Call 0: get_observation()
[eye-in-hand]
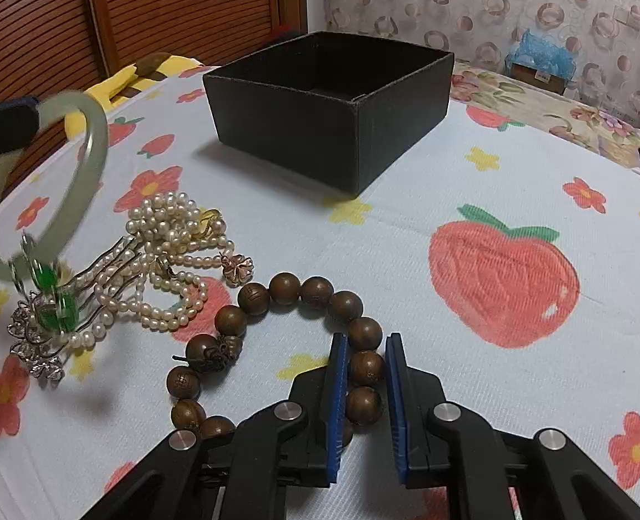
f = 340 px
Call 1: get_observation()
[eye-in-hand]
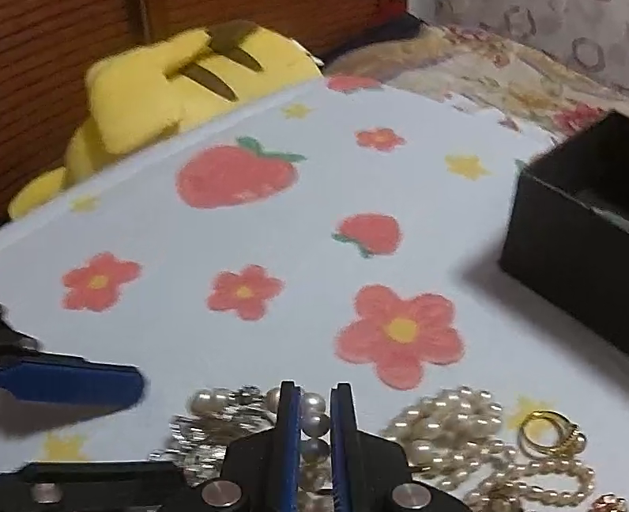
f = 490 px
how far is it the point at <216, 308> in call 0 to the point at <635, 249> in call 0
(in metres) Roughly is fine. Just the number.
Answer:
0.24
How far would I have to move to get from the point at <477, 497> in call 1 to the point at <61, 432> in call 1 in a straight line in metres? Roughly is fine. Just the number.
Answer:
0.16
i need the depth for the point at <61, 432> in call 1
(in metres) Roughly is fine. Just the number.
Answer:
0.17
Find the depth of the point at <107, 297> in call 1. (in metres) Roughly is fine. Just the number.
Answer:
0.23
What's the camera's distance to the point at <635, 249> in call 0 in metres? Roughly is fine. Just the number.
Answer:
0.14
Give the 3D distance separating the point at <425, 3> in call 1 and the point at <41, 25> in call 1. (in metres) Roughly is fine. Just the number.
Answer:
1.93
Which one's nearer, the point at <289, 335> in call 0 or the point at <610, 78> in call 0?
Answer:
point at <289, 335> in call 0
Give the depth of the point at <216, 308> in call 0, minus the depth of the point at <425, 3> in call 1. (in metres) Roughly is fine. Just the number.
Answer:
-1.94
